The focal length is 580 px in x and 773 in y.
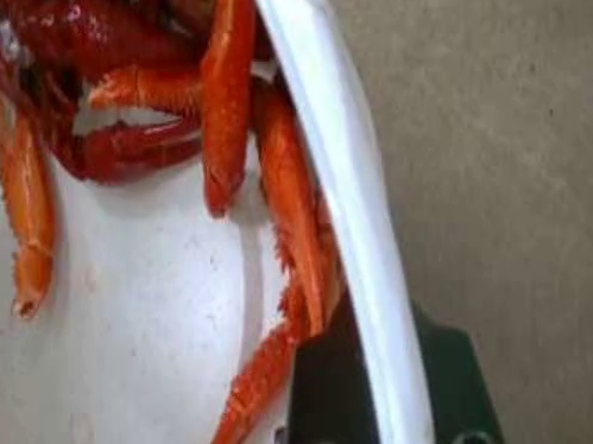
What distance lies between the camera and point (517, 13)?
2.141ft

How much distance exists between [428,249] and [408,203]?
1.98 inches

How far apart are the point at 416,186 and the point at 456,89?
100 millimetres

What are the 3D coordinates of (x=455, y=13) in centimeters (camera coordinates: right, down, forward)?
(18.9, -18.3, 68.7)

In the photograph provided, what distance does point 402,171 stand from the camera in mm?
729

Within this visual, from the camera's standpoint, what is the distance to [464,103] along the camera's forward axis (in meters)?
0.689

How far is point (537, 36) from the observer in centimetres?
64.4

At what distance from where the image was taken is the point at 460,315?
2.321 ft

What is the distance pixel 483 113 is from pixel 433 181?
0.276 feet

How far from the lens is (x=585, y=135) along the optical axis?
0.626 meters

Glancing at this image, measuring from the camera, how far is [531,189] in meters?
0.658

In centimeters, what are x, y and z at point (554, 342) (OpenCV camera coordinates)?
(30.2, 10.6, 65.7)

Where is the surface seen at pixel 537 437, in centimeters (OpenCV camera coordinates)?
(29.1, 19.5, 67.4)

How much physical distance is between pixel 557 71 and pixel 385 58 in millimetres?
204

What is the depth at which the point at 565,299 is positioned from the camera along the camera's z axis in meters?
0.648

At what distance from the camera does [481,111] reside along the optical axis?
67.9 centimetres
